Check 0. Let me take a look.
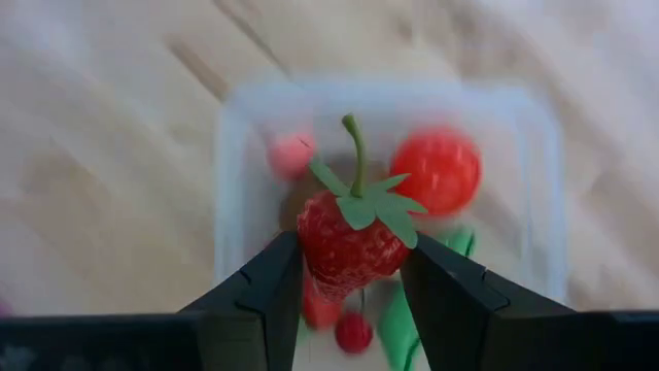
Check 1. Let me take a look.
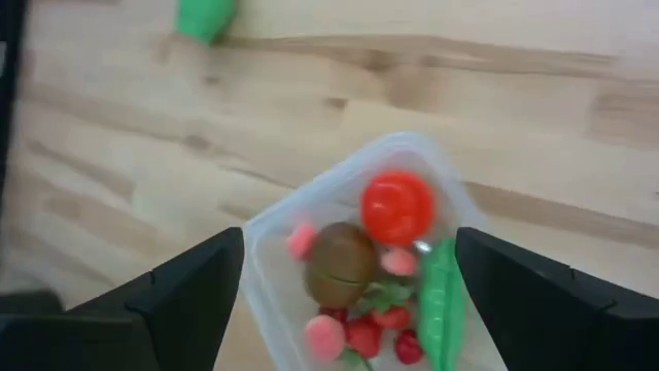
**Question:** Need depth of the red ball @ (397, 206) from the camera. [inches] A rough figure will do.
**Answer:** 9 inches.

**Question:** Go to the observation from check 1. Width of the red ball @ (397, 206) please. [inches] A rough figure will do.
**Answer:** 2 inches.

